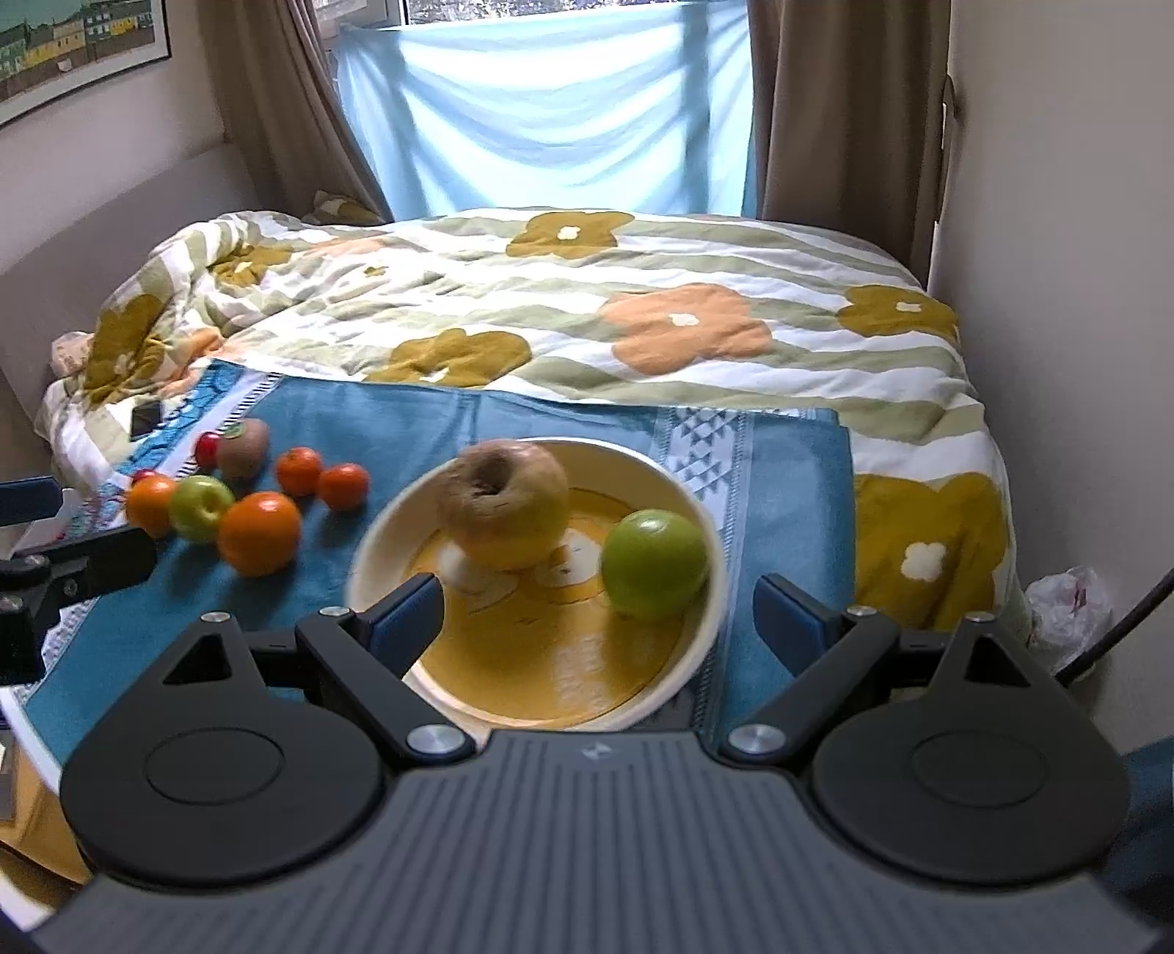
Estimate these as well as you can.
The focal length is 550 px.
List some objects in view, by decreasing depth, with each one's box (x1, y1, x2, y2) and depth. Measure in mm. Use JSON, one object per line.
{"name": "brown curtain", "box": [199, 0, 390, 220], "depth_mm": 1355}
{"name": "light blue cloth", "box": [336, 0, 754, 220], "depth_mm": 1344}
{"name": "brown curtain", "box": [748, 0, 950, 283], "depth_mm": 1023}
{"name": "floral bedspread", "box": [41, 210, 1015, 629], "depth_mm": 898}
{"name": "red radish", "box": [194, 432, 220, 472], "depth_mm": 403}
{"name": "orange fruit", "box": [274, 447, 323, 497], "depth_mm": 364}
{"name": "orange fruit", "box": [318, 463, 370, 511], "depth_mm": 346}
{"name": "light blue cloth", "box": [25, 362, 854, 761], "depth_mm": 342}
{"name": "orange fruit", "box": [124, 473, 177, 539], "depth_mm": 328}
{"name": "green apple", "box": [168, 475, 236, 543], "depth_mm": 319}
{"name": "orange fruit", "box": [216, 492, 302, 577], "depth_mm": 298}
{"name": "round yellow plate", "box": [346, 438, 726, 740], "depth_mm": 274}
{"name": "green apple", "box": [600, 510, 709, 620], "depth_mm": 259}

